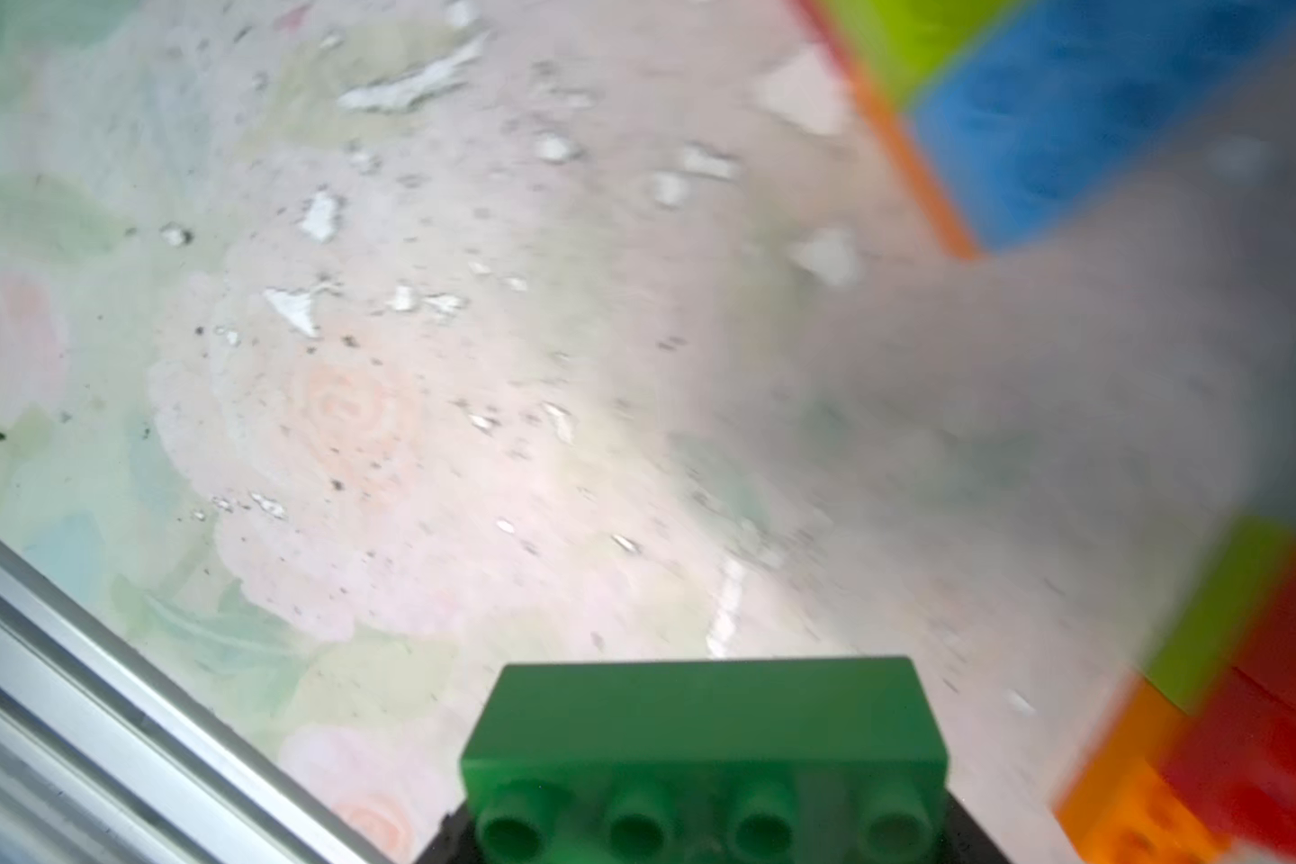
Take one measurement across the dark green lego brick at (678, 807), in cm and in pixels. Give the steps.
Actual size ~ 6.0 cm
Edge pixels: (469, 812), (947, 802)
Size in pixels = sqrt((947 - 469)**2 + (812 - 802)**2) = 478 px
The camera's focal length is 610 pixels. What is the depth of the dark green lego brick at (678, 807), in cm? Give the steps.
Depth = focal length * actual size / size in pixels = 610 * 6.0 / 478 = 7.7 cm
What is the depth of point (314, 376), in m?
0.17
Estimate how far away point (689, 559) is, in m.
0.17
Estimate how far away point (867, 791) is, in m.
0.07
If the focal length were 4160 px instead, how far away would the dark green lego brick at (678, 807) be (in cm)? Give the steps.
Depth = focal length * actual size / size in pixels = 4160 * 6.0 / 478 = 52.2 cm
